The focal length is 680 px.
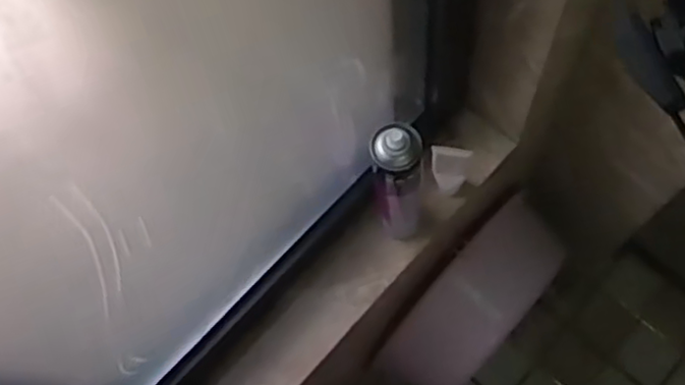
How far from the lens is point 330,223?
1.03m

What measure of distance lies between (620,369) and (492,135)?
1038 mm

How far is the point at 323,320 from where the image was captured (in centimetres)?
103.2

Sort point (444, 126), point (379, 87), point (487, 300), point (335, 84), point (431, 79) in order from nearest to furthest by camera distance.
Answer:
point (335, 84) < point (379, 87) < point (431, 79) < point (444, 126) < point (487, 300)

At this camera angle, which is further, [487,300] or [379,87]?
[487,300]

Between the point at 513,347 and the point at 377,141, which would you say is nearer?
the point at 377,141

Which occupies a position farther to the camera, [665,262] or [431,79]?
[665,262]

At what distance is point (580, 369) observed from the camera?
1810mm

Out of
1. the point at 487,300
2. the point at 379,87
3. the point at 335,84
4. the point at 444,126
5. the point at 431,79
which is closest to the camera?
the point at 335,84

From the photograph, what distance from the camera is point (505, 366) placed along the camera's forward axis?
1.80 m

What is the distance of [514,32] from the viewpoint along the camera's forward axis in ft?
2.81

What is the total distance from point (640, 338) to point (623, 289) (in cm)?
14.2

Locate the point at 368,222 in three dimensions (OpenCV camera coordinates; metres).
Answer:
(0.042, 0.046, 1.047)

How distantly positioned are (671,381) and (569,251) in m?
0.45

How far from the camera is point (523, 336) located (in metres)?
1.80

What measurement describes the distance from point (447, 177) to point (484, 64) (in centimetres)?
18.2

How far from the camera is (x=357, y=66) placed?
29.48 inches

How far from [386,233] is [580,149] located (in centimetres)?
44.4

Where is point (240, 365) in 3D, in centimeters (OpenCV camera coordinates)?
(-14.7, 25.3, 101.7)

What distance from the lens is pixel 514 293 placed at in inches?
51.27

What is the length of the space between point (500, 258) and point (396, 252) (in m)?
0.32

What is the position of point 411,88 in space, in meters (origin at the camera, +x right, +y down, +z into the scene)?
(0.105, -0.158, 1.017)
